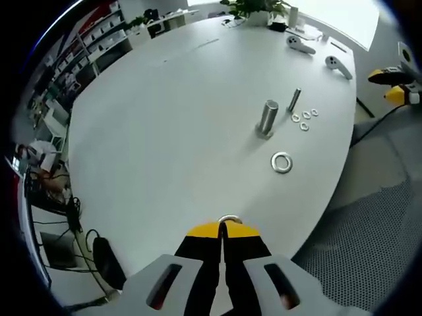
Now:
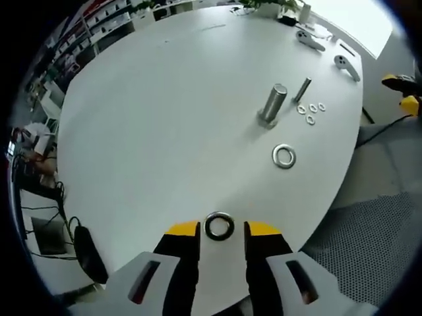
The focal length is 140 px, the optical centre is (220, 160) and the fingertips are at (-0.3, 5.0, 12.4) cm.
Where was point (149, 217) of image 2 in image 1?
[164, 226]
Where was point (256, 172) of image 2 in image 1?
[257, 179]
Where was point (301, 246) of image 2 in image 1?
[300, 246]
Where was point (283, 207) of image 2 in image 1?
[284, 207]
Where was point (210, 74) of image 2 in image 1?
[209, 91]
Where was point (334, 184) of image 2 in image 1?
[330, 184]
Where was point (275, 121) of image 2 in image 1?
[271, 132]
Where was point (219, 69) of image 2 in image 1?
[217, 86]
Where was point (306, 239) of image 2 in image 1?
[306, 239]
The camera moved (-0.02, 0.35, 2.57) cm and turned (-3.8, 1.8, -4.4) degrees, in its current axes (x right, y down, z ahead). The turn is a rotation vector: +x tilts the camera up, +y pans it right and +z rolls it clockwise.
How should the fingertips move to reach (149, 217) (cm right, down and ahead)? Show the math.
Same point in image 1: (164, 226)
Lens distortion: too large to triangulate
Depth by eye ≈ 15.6 cm
Right of the camera ≈ -9.3 cm
Down from the camera ≈ 7.5 cm
From the fingertips = (right, down, depth) - fingertips = (-9.3, 7.5, 15.6) - (-0.3, 5.0, 12.4) = (-9.0, 2.5, 3.2) cm
Would the fingertips close on that exact spot? no
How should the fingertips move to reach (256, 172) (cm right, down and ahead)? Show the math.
Same point in image 1: (257, 179)
Lens distortion: small
With the camera's turn undone = (257, 179) rotated by (3.8, -1.8, 4.4) degrees = (251, 172)
Parallax in x = 251 - 256 = -5 px, too small to triangulate
Depth by eye ≈ 17.4 cm
Right of the camera = (x - centre x) * depth / focal length = (256 - 220) * 17.4 / 140 = 4.5 cm
Down from the camera = (y - centre y) * depth / focal length = (172 - 160) * 17.4 / 140 = 1.5 cm
From the fingertips = (right, down, depth) - fingertips = (4.5, 1.5, 17.4) - (-0.3, 5.0, 12.4) = (4.8, -3.5, 5.0) cm
Would the fingertips close on that exact spot? no
